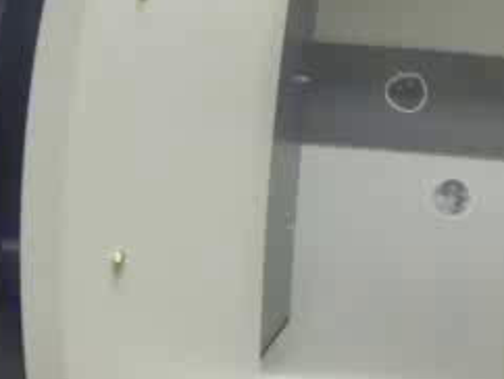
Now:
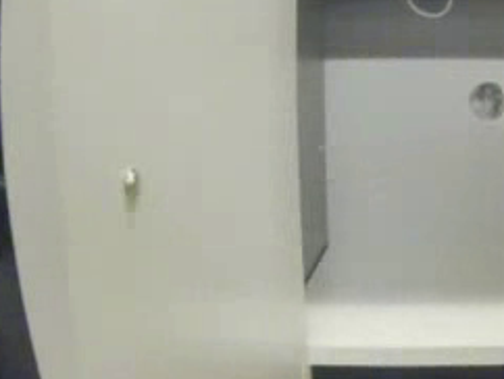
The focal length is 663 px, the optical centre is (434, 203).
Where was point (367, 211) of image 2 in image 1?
[327, 288]
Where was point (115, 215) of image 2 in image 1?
[102, 283]
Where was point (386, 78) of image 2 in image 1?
[357, 167]
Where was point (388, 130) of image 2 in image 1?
[355, 217]
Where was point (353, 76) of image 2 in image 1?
[326, 162]
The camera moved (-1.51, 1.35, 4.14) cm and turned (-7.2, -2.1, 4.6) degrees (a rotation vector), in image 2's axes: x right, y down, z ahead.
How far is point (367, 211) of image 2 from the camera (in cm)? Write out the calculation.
Match in image 1: (327, 288)
Lens distortion: too large to triangulate
Depth ≈ 63.2 cm
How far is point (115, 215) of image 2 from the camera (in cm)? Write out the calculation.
Match in image 1: (102, 283)
Lens distortion: too large to triangulate
Depth ≈ 15.7 cm
